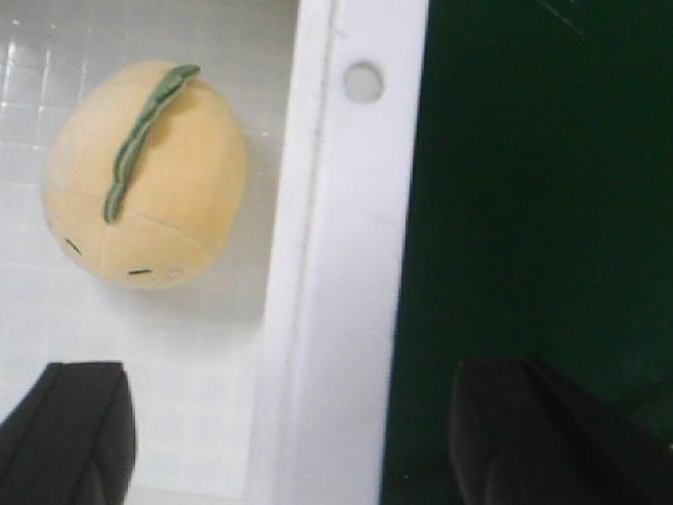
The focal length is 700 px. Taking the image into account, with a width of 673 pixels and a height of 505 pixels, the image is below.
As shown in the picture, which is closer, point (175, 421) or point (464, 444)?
point (464, 444)

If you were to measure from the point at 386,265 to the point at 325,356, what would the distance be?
0.019 meters

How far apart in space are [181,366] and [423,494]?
11.6 cm

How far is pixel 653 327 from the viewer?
310 mm

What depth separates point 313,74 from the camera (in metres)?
0.121

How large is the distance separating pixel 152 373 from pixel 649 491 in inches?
10.18

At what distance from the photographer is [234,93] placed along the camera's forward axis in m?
0.315

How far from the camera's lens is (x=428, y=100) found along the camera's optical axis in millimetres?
307

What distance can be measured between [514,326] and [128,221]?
0.167 m

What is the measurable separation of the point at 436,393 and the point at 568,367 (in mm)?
57

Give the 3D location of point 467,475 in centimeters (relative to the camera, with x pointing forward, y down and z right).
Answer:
(11.0, 3.4, 2.0)

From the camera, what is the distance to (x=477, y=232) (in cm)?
30.6

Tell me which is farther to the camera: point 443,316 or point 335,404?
point 443,316

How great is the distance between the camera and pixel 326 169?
120 mm

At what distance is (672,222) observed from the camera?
1.024 ft

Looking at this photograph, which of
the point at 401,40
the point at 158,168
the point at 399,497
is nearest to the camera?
the point at 401,40

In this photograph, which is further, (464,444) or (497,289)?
(497,289)

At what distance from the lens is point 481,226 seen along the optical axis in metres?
0.306

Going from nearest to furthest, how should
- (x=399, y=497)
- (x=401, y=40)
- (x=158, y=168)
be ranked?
(x=401, y=40) < (x=158, y=168) < (x=399, y=497)

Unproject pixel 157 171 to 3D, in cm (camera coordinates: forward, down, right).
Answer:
(24.0, -2.8, -6.2)

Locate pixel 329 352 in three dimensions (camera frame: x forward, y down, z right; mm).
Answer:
(121, 17, -1)

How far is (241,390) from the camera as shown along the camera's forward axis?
12.38 inches

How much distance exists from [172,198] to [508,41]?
165 millimetres
